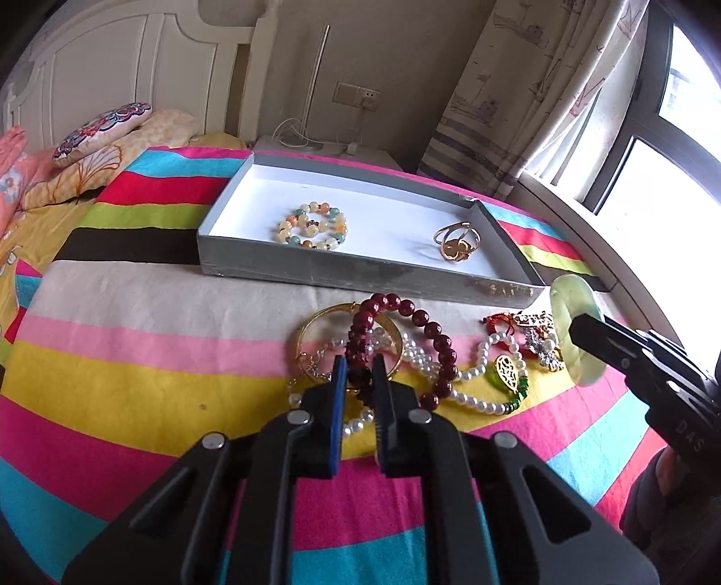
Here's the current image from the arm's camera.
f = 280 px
Query: Point (129, 243) from point (586, 260), distance? (in cm)
Result: 73.5 centimetres
Query: Which sits in front relative to the camera, point (387, 189) or point (561, 263)?
Result: point (387, 189)
Query: What's the depth of point (586, 260) in this frame? (in cm)
Result: 44.9 centimetres
Query: Point (541, 108) and point (374, 72): which of them is farther from the lens?
Result: point (374, 72)
Query: Please tell me the depth of point (129, 243) as seen from the camera. (in cm)
Result: 16.7 centimetres
Query: the depth at point (284, 126)? (in cm)
Result: 81.5 centimetres
